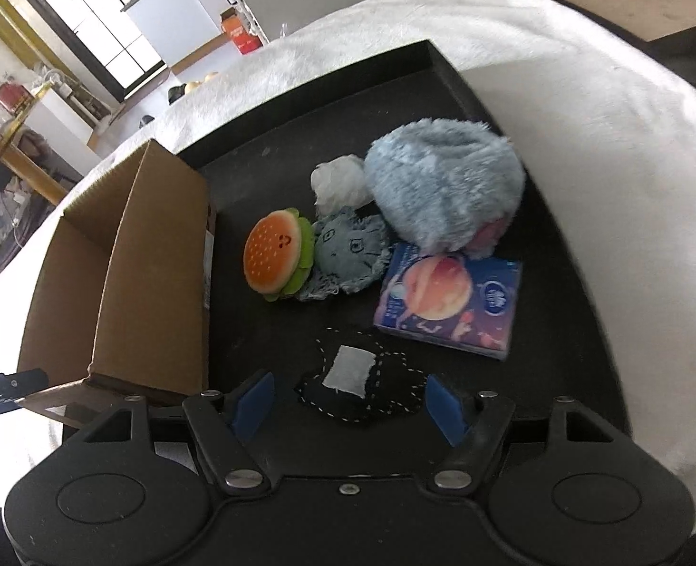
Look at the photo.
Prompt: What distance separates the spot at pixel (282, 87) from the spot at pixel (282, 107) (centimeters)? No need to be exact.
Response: That's roughly 11 cm.

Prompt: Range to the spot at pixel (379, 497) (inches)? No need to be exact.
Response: 2 in.

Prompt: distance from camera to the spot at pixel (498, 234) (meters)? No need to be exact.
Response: Looks like 0.16 m.

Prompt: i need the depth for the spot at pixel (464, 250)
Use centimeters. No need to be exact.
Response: That's 17 cm.

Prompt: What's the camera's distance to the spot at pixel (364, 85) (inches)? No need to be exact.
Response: Close to 11 in.

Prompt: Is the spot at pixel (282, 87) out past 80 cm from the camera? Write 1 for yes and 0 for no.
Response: 0

